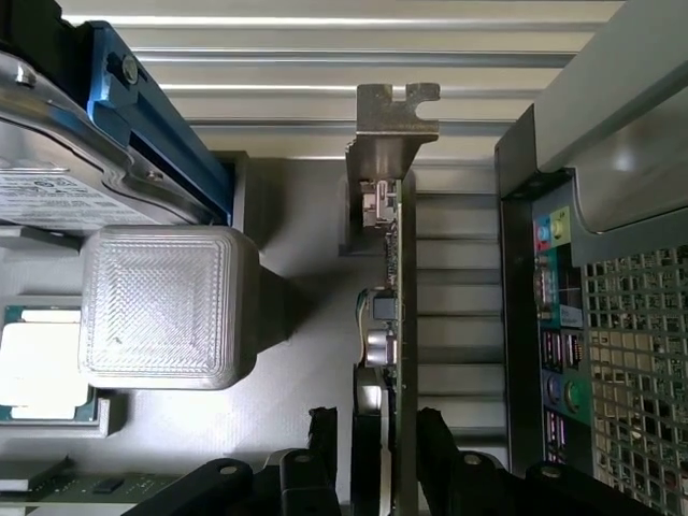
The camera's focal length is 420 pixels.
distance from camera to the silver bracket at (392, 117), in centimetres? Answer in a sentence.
Relative to the camera, the silver bracket at (392, 117) sits at a depth of 9.6 cm.
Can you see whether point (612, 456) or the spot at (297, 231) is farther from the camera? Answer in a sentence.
Looking at point (612, 456) and the spot at (297, 231), the one further back is the spot at (297, 231).
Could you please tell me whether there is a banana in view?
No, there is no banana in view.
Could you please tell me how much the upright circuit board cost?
Sorry, I can't tell from the photo.
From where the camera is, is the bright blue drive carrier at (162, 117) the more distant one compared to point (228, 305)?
yes
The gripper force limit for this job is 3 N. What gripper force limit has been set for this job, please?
It is 3 N.
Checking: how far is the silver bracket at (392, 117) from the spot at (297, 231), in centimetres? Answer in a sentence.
Going straight from the silver bracket at (392, 117) to the spot at (297, 231) covers 12.5 cm.
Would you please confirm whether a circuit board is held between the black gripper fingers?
Yes, a circuit board is between the black gripper fingers.
